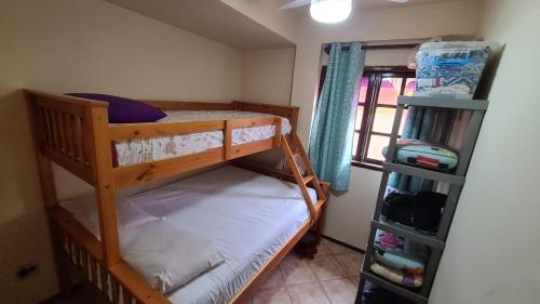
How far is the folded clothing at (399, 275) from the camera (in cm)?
152.0
